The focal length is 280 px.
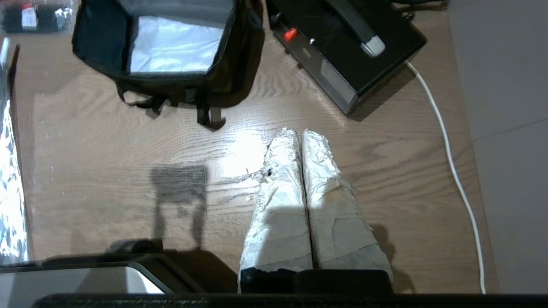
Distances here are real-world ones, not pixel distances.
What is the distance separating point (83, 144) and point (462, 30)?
912 millimetres

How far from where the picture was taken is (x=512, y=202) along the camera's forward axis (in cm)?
50.9

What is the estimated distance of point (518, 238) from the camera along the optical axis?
0.505m

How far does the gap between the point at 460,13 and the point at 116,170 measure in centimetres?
85.7

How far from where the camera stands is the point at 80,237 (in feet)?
2.096

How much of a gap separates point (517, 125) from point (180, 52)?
71.4 centimetres

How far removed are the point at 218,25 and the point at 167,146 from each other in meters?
0.318

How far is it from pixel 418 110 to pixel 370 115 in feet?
0.354

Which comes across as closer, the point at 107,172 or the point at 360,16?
the point at 360,16

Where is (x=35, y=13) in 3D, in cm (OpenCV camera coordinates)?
(-61.9, -37.1, 71.0)

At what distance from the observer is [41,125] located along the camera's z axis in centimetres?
68.2

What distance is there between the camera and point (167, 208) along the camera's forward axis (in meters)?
0.632

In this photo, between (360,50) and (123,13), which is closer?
(360,50)

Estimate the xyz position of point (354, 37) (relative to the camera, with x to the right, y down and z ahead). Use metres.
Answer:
(0.146, -0.217, 0.498)

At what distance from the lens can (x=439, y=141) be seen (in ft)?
1.982

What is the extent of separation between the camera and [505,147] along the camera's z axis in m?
0.509

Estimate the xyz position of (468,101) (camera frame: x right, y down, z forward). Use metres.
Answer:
(0.425, -0.121, 0.596)

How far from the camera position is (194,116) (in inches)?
25.84

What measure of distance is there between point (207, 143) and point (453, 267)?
23.61 inches

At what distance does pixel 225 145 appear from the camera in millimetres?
641

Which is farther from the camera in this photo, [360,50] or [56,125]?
[56,125]
